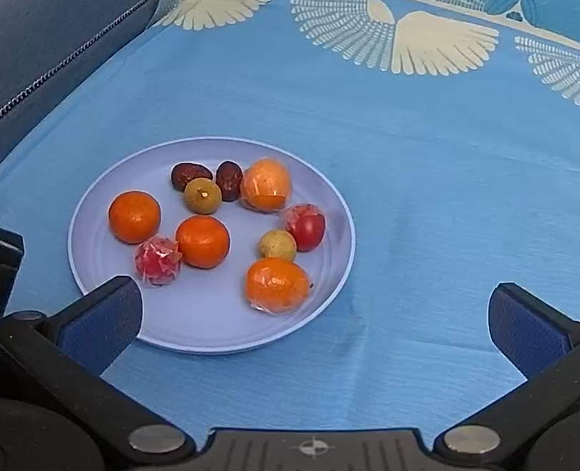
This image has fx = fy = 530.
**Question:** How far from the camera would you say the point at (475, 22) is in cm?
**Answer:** 62.6 centimetres

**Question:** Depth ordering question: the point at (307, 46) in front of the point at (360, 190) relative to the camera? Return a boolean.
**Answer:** False

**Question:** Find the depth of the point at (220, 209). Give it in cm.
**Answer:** 41.3 centimetres

